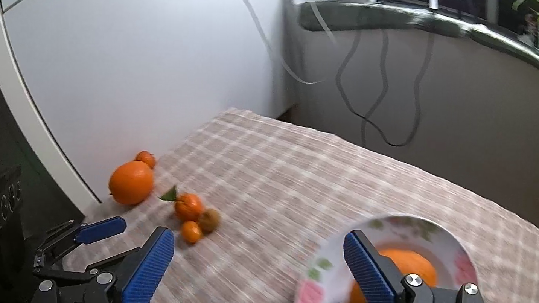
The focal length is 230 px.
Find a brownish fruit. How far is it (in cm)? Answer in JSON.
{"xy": [209, 221], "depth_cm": 26.6}
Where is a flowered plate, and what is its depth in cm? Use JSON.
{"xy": [312, 291], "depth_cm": 17.2}
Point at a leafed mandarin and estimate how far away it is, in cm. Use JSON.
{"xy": [188, 206], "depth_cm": 27.5}
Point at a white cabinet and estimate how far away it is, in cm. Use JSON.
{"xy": [124, 42], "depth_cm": 30.2}
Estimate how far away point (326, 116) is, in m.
0.662
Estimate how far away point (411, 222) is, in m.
0.190
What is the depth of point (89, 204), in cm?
34.3
